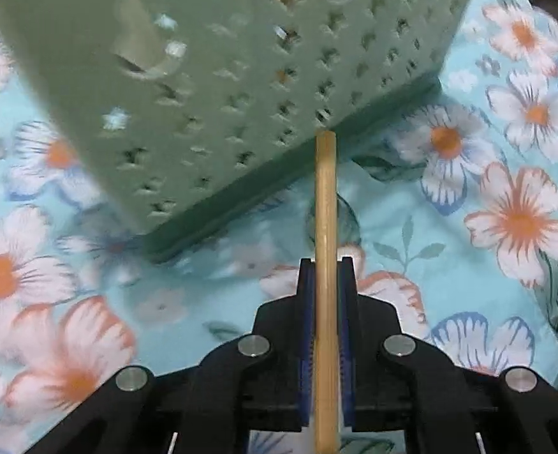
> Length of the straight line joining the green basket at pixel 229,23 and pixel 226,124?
approx. 3.9 cm
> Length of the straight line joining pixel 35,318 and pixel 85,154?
approx. 7.9 cm
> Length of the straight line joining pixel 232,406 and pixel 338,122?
approx. 13.3 cm
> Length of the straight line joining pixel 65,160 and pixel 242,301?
approx. 11.2 cm
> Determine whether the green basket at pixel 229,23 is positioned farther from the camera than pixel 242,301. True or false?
false
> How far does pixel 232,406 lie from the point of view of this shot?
approx. 6.7 cm
